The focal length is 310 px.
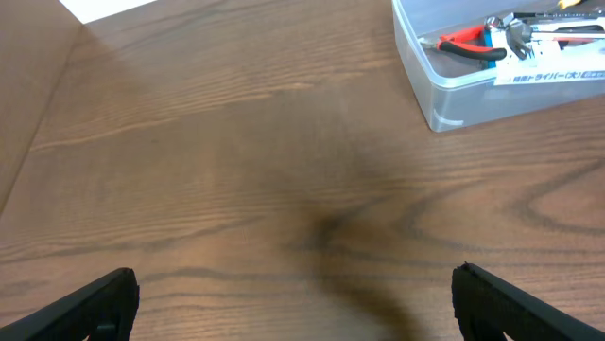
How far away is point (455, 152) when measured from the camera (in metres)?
0.335

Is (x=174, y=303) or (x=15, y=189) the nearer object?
(x=174, y=303)

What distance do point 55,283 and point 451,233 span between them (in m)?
0.478

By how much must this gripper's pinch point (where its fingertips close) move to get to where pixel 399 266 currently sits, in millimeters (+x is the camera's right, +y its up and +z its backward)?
(92, -59, -202)

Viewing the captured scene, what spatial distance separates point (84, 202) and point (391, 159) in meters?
0.431

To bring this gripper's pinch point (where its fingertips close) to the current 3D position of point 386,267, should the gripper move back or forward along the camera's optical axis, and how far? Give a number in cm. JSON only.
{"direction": "forward", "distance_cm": 20.5}

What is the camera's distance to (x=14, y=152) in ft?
1.658

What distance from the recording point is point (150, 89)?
1.695 ft

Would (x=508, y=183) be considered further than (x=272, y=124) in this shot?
No

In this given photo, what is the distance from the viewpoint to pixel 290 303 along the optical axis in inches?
12.09

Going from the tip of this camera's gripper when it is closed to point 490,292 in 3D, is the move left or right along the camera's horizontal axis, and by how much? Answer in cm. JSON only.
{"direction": "right", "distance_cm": 4.7}

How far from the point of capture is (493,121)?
341 mm

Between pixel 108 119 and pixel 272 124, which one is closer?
pixel 272 124

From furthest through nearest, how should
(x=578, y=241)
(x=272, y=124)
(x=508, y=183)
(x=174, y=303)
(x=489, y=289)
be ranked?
(x=272, y=124), (x=174, y=303), (x=508, y=183), (x=578, y=241), (x=489, y=289)

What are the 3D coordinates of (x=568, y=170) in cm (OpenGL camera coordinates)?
(25.9, 0.0, -29.9)

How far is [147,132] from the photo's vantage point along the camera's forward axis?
471 mm

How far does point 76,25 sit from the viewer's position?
26.29 inches

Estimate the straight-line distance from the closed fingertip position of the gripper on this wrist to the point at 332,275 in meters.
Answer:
0.228

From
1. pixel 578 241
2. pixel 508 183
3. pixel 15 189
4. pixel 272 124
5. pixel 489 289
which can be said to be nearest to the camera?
pixel 489 289

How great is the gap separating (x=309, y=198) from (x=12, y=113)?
1.774ft

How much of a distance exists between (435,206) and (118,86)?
0.552 meters

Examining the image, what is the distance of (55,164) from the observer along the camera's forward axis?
49.3 cm

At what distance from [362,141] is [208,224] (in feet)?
0.693

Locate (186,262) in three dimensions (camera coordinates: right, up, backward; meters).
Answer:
(-0.138, -0.107, -0.356)

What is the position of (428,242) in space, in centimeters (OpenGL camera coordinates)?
(12.1, -7.1, -30.1)

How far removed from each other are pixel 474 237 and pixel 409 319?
0.099 m

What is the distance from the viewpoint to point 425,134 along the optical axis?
354mm
